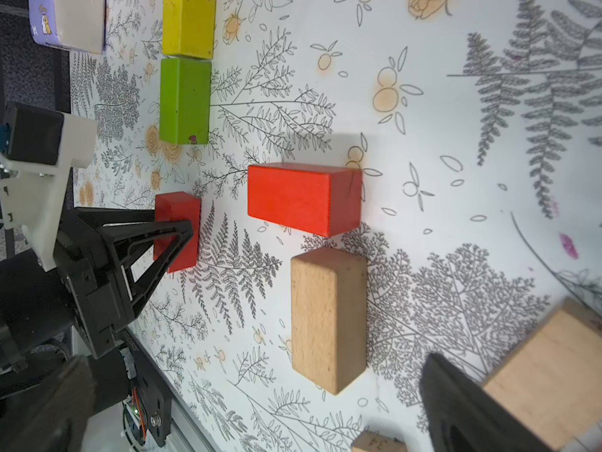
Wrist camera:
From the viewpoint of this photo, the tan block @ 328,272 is 16.3 cm away.
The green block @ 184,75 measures 3.9 cm across.
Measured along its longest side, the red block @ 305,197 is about 6.3 cm.
